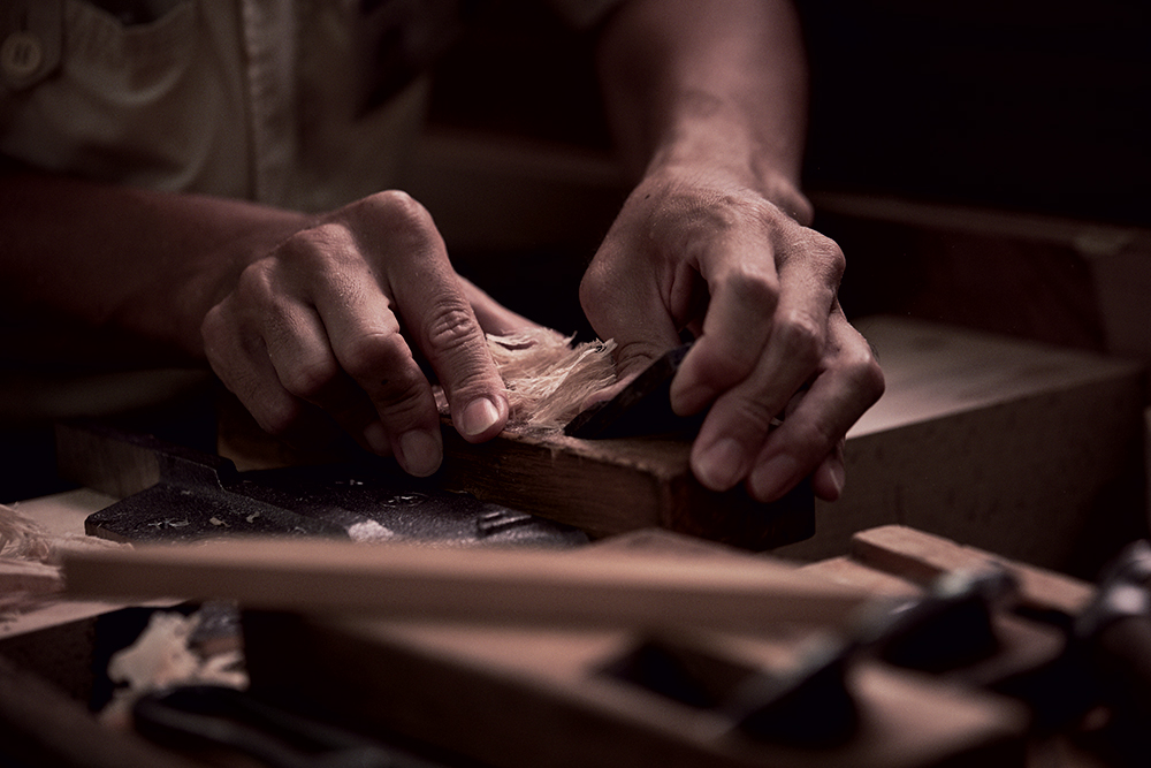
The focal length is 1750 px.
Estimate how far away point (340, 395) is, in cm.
71.7
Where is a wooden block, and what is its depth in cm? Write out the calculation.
Position in the image: (466, 584)
Edges: (63, 567), (863, 595)
Span in the image = √((863 − 63)² + (595 − 567)²) = 800 px
True span ≈ 22.1 cm
Distance = focal length × true span / span in the image = 1750 × 22.1 / 800 = 48.3 cm
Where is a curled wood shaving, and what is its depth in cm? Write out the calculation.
Position in the image: (550, 375)
Edges: (501, 375), (615, 374)
Span in the image = √((615 − 501)² + (375 − 374)²) = 114 px
True span ≈ 4.7 cm
Distance = focal length × true span / span in the image = 1750 × 4.7 / 114 = 72.1 cm
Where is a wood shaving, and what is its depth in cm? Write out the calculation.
Position in the image: (166, 664)
Edges: (112, 681), (238, 651)
Span in the image = √((238 − 112)² + (681 − 651)²) = 130 px
True span ≈ 4.2 cm
Distance = focal length × true span / span in the image = 1750 × 4.2 / 130 = 56.5 cm
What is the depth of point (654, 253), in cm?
74.9
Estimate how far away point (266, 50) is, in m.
0.966
